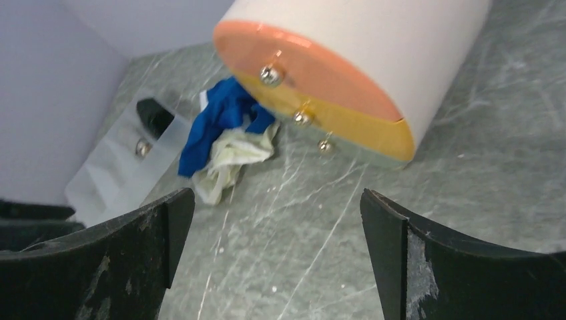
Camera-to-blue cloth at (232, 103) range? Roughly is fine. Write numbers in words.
forty-six centimetres
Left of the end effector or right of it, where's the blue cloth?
left
